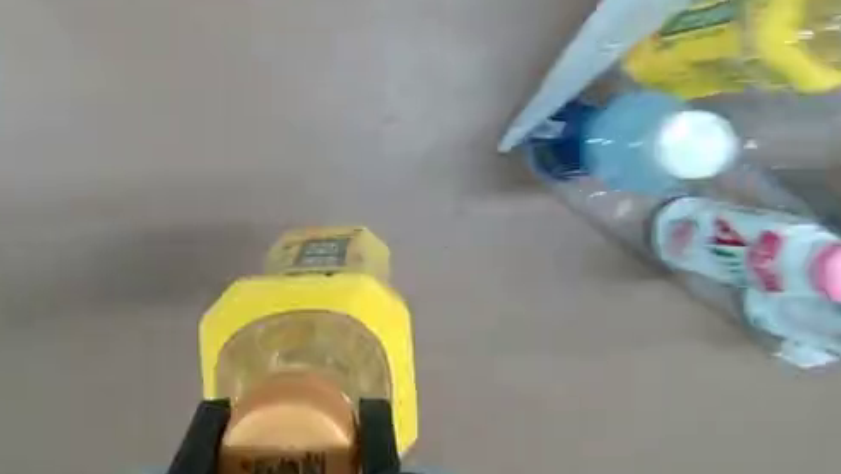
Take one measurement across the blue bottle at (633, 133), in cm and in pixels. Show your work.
Real span ≈ 6.5 cm
Edge pixels: (633, 93), (633, 192)
Span in the image = 192 − 93 = 99 px
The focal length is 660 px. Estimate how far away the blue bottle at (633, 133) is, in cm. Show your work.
Distance = focal length × real span / span in the image = 660 × 6.5 / 99 = 43.3 cm
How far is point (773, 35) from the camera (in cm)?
34.2
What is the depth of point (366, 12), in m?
0.59
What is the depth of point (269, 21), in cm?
58.3
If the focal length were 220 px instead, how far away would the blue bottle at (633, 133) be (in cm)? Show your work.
Distance = focal length × real span / span in the image = 220 × 6.5 / 99 = 14.4 cm
